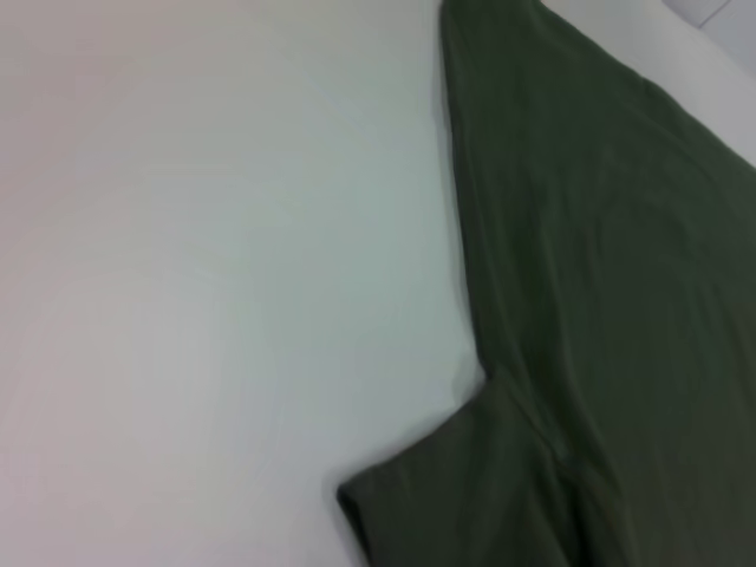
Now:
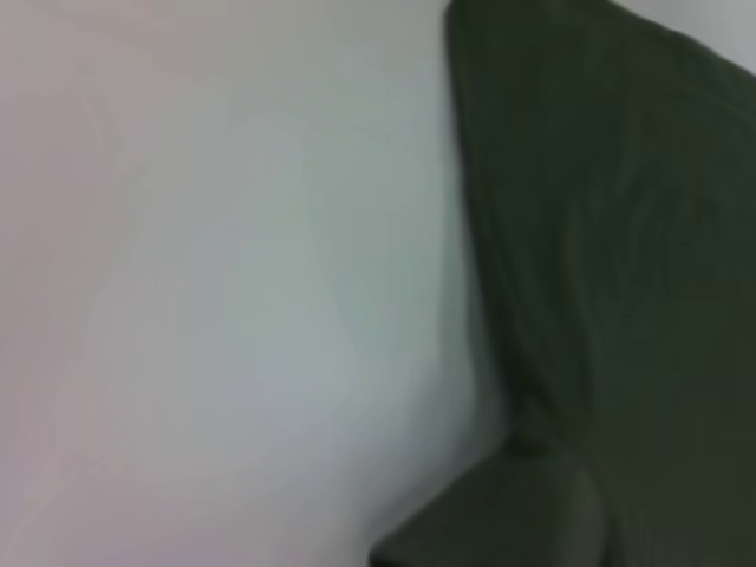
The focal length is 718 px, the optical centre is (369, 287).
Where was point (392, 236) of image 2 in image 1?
[390, 168]
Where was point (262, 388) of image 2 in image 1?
[249, 267]
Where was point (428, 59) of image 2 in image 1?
[434, 30]
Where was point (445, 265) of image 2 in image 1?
[440, 208]
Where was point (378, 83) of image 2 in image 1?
[387, 34]
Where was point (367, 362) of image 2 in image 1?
[358, 273]
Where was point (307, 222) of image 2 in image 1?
[308, 131]
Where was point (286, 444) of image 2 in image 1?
[268, 327]
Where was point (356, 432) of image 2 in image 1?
[341, 334]
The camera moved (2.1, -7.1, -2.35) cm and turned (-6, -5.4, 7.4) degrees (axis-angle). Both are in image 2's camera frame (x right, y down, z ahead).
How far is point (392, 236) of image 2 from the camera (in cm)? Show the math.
In image 1: (390, 168)
Lens distortion: small
Without the rotation = (390, 168) rotated by (6, 5.4, -7.4) degrees = (438, 82)
Disparity in y = 82 - 236 = -154 px
Pixels from centre = 82 - 287 = -205 px
Depth = (focal length * move down - pixels from centre * move ahead) / disparity = (718 * (-7.1) - (-205) * (-2.35)) / (-154) = (-5097.8 - 481.75) / (-154) = -5579.55 / (-154) = 36.2 cm
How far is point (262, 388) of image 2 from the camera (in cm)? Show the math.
In image 1: (249, 267)
Lens distortion: small
Without the rotation = (249, 267) rotated by (6, 5.4, -7.4) degrees = (311, 203)
Disparity in y = 203 - 388 = -185 px
Pixels from centre = 203 - 287 = -84 px
Depth = (focal length * move down - pixels from centre * move ahead) / disparity = (718 * (-7.1) - (-84) * (-2.35)) / (-185) = (-5097.8 - 197.4) / (-185) = -5295.2 / (-185) = 28.6 cm
